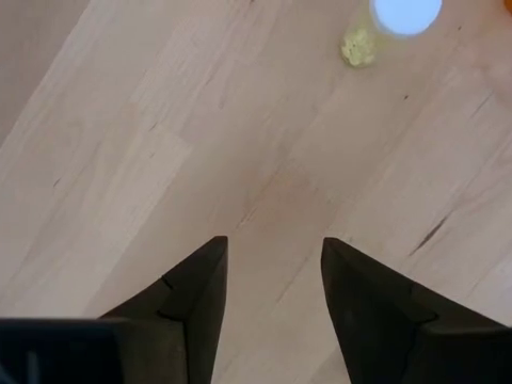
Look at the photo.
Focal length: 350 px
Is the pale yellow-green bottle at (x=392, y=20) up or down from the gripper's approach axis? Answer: To aim directly at the pale yellow-green bottle at (x=392, y=20), the end effector must shift, in its own frame, up.
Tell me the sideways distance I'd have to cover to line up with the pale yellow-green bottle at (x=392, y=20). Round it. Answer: About 5 centimeters right.
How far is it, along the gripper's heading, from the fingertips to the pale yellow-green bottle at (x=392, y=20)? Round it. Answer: The pale yellow-green bottle at (x=392, y=20) is 5 centimeters ahead.
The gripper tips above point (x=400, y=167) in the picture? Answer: No.
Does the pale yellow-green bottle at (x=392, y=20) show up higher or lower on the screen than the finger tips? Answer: The pale yellow-green bottle at (x=392, y=20) is higher in the photo.
